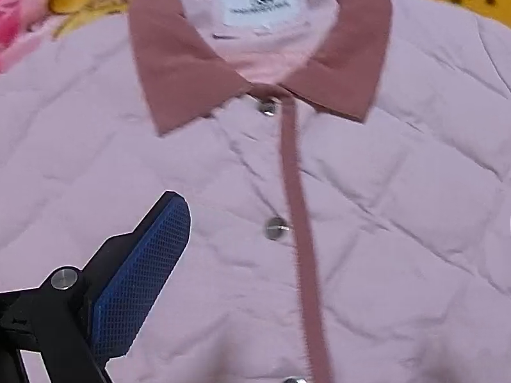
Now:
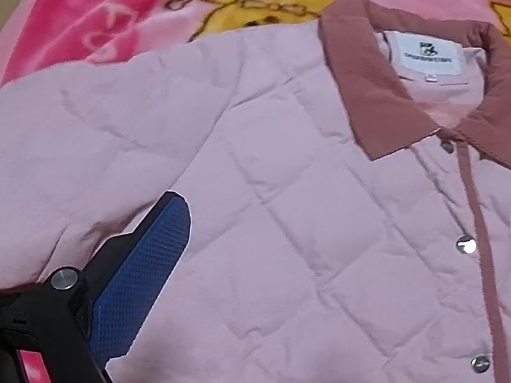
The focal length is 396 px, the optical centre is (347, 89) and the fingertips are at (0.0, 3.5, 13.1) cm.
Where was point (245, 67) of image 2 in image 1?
[58, 67]
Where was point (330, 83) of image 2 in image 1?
[130, 62]
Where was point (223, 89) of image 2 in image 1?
[37, 93]
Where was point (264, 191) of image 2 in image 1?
[56, 186]
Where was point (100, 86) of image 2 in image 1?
out of view
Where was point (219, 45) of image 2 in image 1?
[43, 52]
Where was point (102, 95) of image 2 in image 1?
out of view
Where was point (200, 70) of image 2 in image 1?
[22, 80]
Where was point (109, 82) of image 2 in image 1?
out of view
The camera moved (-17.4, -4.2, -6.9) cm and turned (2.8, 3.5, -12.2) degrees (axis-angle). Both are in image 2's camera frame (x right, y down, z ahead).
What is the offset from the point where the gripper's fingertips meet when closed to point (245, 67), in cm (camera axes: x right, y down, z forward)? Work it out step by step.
Match in image 1: (58, 67)
Lens distortion: too large to triangulate
Depth by eye ≈ 33.4 cm
Right of the camera ≈ -8.9 cm
Down from the camera ≈ -1.9 cm
From the fingertips = (right, down, depth) − fingertips = (-8.9, -1.9, 33.4) − (0.0, 3.5, 13.1) = (-8.9, -5.4, 20.3) cm
Between the fingers? no
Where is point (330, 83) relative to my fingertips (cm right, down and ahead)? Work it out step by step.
Match in image 1: (130, 62)
Lens distortion: too large to triangulate
Depth by eye ≈ 35.1 cm
Right of the camera = (x − centre x) × depth ÷ focal length = (330 − 347) × 35.1 ÷ 396 = -1.5 cm
Down from the camera = (y − centre y) × depth ÷ focal length = (83 − 89) × 35.1 ÷ 396 = -0.5 cm
From the fingertips = (right, down, depth) − fingertips = (-1.5, -0.5, 35.1) − (0.0, 3.5, 13.1) = (-1.5, -4.0, 22.0) cm
Between the fingers? no
